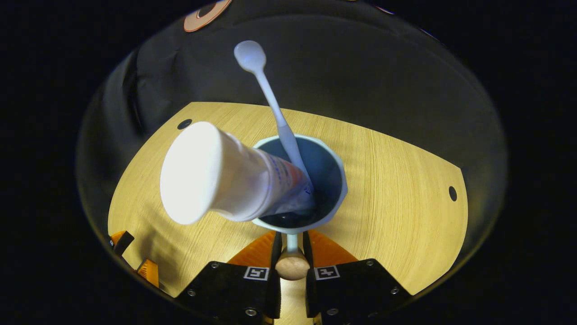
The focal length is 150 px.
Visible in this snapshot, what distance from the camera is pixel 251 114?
35.9 cm

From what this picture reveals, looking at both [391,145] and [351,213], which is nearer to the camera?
[351,213]

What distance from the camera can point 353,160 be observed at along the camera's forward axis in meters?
0.278

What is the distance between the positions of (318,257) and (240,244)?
0.486ft

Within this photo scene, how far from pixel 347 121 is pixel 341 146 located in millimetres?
92

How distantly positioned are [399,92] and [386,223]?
28.7cm

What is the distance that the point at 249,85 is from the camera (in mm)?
307

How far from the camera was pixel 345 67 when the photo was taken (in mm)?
196

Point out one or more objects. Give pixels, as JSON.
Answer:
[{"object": "toothpaste", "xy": [216, 176]}, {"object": "cup", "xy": [339, 180]}, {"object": "toothbrush", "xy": [266, 85]}]

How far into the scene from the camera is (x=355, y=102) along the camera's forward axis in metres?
0.265

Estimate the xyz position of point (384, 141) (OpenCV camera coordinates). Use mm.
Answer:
(246, -77, 316)

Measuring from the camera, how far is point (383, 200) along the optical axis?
224 mm

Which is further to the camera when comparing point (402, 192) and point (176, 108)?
point (176, 108)

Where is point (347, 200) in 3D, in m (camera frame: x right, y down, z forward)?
(0.097, 0.064, 0.228)

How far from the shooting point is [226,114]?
365mm

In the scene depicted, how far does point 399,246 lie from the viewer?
16.6 centimetres

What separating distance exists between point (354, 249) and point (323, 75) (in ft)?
1.187

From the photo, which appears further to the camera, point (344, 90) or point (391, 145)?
point (391, 145)
